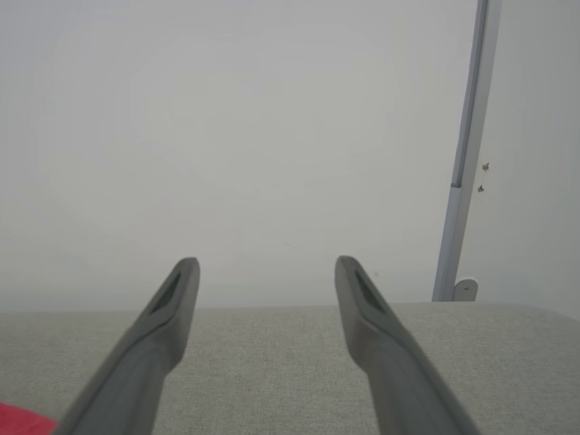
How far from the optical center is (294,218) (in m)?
0.555

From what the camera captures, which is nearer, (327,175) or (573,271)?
(327,175)

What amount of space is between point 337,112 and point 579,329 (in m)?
0.402

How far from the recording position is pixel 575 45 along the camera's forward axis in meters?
0.539

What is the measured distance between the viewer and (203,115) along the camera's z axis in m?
0.485

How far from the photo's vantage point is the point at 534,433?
28.5 cm

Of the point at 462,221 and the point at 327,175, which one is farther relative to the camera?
the point at 462,221

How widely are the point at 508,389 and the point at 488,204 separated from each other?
38.6 centimetres

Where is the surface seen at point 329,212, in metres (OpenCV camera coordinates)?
(0.063, -0.009, 0.556)

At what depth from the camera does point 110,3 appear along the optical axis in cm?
42.2

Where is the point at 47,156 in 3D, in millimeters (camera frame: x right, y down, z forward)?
(-371, -93, 482)

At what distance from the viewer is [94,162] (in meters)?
0.493

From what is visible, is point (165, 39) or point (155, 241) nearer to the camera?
point (165, 39)

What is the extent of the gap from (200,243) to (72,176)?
0.742 ft

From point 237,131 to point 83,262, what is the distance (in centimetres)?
34.6

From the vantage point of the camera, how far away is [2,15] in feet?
1.350

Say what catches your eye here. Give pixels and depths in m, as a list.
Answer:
- upright metal rail (465,168): 0.594 m

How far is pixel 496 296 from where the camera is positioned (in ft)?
2.312
